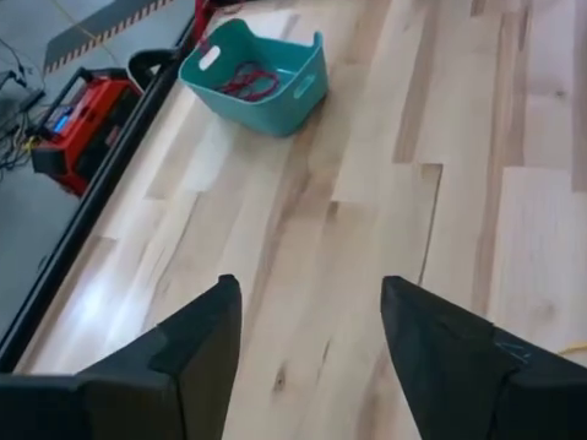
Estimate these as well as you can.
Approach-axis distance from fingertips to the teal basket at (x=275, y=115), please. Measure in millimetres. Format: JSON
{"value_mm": 293}
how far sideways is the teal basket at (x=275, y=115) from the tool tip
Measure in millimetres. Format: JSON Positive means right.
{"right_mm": -13}
